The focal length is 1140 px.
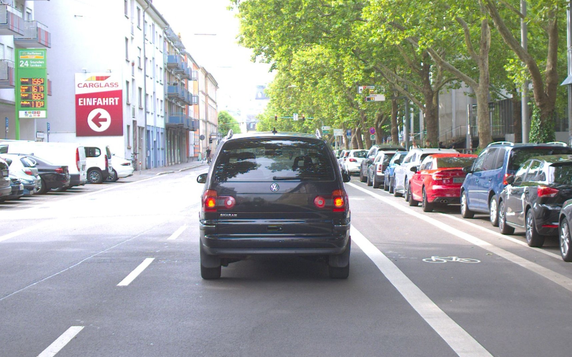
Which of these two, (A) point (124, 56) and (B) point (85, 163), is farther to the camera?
(A) point (124, 56)

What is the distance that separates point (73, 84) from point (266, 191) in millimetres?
62672

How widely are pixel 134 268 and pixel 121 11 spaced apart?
60.0 meters

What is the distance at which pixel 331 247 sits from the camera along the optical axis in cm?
1224

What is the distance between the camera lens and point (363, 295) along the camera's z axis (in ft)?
40.3

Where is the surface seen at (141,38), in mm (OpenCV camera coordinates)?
(-10067, -9693, 79868)

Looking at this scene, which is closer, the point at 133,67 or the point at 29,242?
the point at 29,242

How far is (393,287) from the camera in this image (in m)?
12.9

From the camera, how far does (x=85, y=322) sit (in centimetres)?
1043

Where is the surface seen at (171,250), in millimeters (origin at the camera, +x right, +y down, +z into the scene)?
(-1717, 1069, 17178)

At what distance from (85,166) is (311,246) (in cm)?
3219

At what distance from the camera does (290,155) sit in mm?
12406

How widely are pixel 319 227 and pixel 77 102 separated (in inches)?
2469

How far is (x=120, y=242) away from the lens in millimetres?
18683

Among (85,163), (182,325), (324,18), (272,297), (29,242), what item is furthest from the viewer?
(324,18)

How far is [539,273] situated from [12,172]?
21287 mm

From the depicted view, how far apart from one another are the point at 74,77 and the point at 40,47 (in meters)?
4.53

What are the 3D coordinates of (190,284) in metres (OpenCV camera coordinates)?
(-1.10, 1.21, 13.14)

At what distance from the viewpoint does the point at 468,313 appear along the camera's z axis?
11.1 metres

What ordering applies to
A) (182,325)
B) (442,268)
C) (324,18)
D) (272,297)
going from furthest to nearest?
(324,18) → (442,268) → (272,297) → (182,325)

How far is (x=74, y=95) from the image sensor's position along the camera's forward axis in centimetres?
7331

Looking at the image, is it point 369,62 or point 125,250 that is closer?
point 125,250

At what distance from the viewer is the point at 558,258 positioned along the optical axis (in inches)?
639
